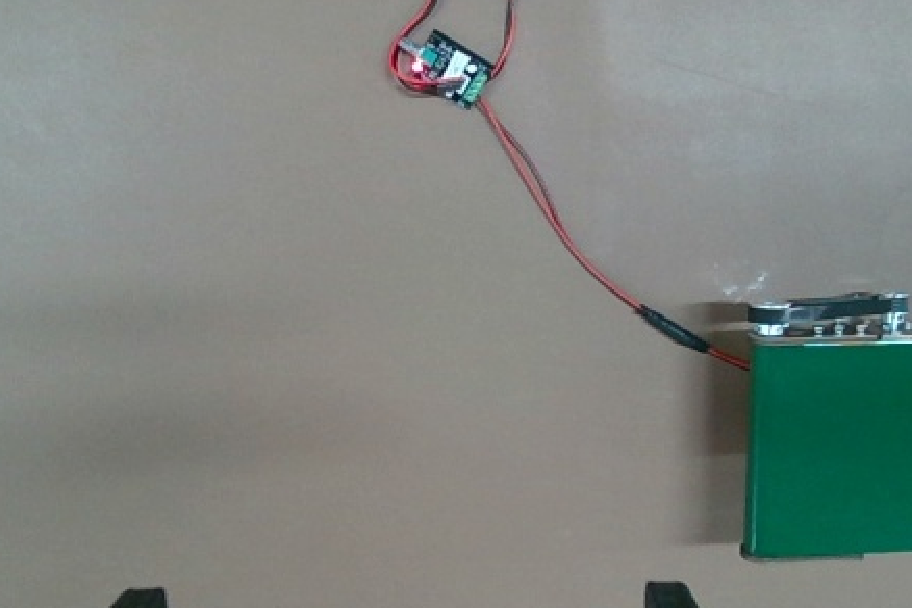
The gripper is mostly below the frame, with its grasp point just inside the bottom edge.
Which vertical adjustment, up or down in the camera picture, aims the jaws straight at the small circuit board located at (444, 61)?
A: up
B: down
Answer:
A: up
how far in front of the tool tip is the small circuit board, along the approach
A: 33 in
B: 8 in
C: 16 in
D: 67 in
Answer:
C: 16 in
